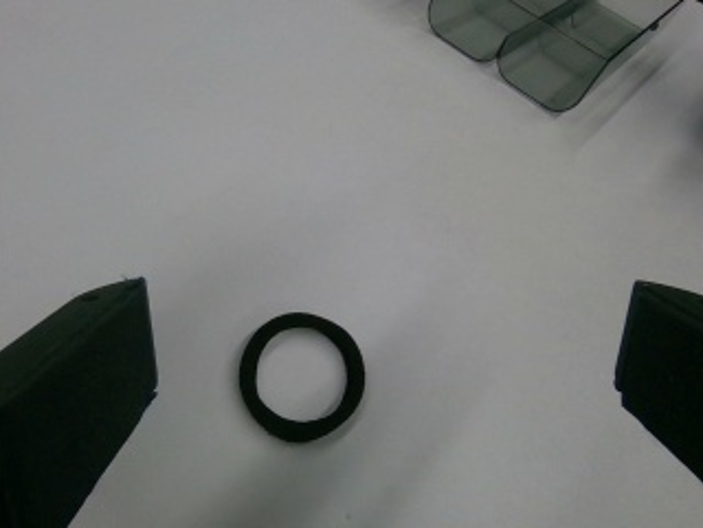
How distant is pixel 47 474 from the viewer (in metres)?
0.059

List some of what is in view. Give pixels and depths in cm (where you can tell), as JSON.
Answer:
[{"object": "box", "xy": [548, 51], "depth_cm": 30.3}, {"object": "ring", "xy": [302, 375]}]

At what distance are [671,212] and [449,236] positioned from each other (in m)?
0.152

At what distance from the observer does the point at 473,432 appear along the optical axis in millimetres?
185

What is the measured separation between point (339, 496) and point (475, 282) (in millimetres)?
113

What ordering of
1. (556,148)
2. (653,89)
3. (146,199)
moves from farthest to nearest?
(653,89), (556,148), (146,199)

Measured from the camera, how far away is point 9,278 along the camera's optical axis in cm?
17.7

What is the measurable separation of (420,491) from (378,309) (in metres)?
0.073

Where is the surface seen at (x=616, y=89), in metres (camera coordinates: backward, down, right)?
(-0.350, -0.128, 0.194)

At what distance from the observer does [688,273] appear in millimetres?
261

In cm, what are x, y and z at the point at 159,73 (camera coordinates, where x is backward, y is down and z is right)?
(-25.4, -10.2, -10.4)

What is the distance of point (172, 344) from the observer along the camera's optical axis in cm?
17.8

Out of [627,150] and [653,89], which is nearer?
[627,150]

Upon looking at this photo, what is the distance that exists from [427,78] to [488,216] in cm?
11.1

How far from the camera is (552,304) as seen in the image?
22.8cm

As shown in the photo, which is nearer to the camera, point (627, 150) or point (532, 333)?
point (532, 333)

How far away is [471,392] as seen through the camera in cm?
19.4

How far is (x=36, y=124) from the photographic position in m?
0.218
